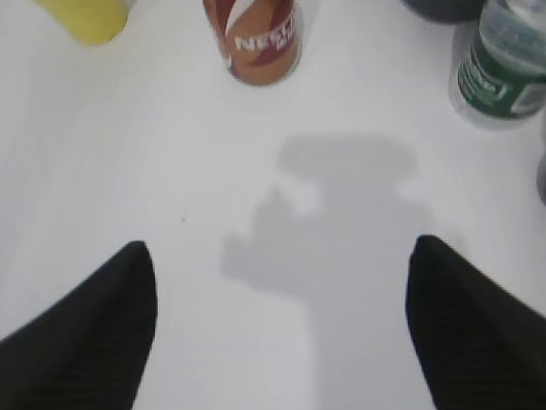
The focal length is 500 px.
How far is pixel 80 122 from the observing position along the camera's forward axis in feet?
1.192

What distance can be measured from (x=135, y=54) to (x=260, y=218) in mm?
159

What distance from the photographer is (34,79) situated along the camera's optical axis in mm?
377

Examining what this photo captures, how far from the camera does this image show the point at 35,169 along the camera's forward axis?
1.176ft

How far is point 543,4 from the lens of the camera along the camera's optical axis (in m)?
0.228

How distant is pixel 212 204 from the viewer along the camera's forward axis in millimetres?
335

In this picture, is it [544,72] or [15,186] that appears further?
[15,186]

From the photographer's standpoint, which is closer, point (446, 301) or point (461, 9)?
point (446, 301)

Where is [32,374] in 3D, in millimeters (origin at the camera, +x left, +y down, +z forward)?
(33, 23, 73)

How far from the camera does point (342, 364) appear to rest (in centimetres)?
29.9

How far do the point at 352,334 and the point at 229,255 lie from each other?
90mm

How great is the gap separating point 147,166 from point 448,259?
27.6 centimetres

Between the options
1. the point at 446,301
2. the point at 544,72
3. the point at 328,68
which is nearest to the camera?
the point at 446,301

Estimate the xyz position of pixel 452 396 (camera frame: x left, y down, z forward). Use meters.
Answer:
(-0.034, 0.036, 0.097)

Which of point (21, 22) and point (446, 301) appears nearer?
point (446, 301)

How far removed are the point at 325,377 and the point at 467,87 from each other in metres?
0.190

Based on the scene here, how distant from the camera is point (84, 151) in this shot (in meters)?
0.357

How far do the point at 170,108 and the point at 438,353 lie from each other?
292 millimetres

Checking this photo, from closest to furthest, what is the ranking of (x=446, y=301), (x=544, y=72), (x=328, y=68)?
(x=446, y=301) → (x=544, y=72) → (x=328, y=68)

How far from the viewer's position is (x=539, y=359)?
0.238 feet

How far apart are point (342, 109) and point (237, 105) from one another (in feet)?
0.242

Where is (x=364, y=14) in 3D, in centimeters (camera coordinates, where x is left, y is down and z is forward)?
(-6.6, -13.7, 35.4)

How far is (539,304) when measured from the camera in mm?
293
